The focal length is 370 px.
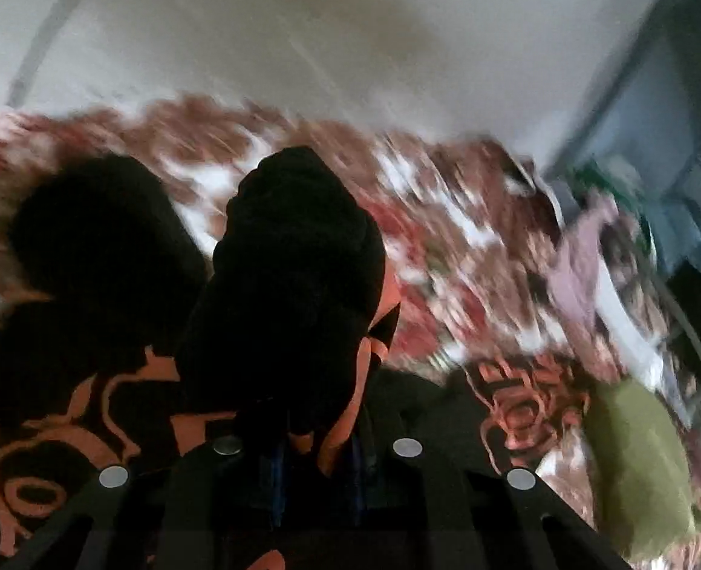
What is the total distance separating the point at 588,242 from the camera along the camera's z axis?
0.855 meters

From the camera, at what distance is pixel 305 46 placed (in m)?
0.510

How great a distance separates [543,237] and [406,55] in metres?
0.560

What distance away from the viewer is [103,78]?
1.309 feet

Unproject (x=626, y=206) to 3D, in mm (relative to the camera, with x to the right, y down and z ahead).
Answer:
(878, -242, 922)

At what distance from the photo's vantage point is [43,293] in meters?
0.255

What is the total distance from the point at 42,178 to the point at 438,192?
0.696m

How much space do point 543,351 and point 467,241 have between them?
0.259 meters

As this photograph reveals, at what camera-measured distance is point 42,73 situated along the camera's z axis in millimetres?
332

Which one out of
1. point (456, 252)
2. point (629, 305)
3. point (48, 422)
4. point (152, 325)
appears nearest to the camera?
point (48, 422)

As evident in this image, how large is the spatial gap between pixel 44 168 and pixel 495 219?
85.7cm

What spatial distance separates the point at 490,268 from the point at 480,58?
44.0cm

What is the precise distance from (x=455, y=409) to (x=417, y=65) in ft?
1.953

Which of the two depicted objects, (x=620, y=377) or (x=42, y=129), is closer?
(x=42, y=129)

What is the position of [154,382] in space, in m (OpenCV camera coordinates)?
(-0.157, 0.080, 0.266)

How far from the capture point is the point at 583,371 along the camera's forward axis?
61.5 cm

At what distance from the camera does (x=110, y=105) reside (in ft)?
1.392

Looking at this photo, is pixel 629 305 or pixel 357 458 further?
pixel 629 305

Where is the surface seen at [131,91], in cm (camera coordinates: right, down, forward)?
(-32.4, -29.6, 43.9)

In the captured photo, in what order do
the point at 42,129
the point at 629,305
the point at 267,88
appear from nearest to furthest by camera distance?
the point at 42,129 → the point at 267,88 → the point at 629,305

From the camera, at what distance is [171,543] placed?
48 mm

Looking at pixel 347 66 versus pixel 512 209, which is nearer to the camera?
pixel 347 66

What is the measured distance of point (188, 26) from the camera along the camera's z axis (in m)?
0.403
